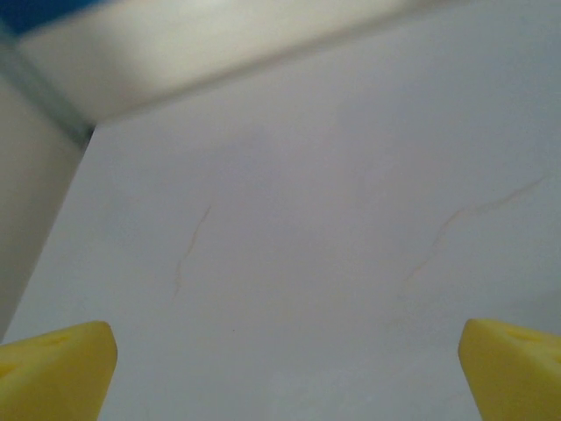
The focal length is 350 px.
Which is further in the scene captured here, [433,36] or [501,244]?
[433,36]

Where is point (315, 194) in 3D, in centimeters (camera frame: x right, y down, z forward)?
(3.0, -1.4, 30.6)

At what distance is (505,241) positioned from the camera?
22.8 centimetres

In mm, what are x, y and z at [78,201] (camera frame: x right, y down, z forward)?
(-248, -11, 419)

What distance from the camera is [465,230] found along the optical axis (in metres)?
0.242

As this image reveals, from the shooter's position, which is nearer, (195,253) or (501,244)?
(501,244)

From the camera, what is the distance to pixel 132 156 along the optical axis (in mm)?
439

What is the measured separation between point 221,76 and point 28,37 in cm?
25.2

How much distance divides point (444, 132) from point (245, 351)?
24.5 cm

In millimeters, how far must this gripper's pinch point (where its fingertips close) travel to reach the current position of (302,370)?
145

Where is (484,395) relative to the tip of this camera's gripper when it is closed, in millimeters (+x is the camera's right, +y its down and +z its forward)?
(48, 11, -10)

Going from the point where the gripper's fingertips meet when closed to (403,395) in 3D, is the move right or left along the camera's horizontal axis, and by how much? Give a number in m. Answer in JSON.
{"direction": "right", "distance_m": 0.069}

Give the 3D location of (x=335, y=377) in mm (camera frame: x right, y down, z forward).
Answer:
(34, 104, 212)

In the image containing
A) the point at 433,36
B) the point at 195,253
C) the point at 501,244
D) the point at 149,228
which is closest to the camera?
the point at 501,244

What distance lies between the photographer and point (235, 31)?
1.494 feet

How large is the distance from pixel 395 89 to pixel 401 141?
0.079 meters

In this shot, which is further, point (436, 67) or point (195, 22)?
point (195, 22)

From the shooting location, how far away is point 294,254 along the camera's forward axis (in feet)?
0.902

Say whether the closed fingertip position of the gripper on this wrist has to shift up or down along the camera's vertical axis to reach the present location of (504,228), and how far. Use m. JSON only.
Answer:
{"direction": "up", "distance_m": 0.022}

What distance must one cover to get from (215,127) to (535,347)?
1.291 feet

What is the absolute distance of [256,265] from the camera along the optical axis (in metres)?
0.281

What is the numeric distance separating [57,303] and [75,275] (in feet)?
0.095

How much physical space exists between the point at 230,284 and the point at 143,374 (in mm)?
91

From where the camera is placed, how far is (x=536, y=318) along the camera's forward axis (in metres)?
0.197

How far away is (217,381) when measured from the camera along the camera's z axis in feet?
0.769

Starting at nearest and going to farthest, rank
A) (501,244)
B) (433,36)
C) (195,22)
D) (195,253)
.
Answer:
(501,244)
(195,253)
(433,36)
(195,22)

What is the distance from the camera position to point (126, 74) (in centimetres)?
49.2
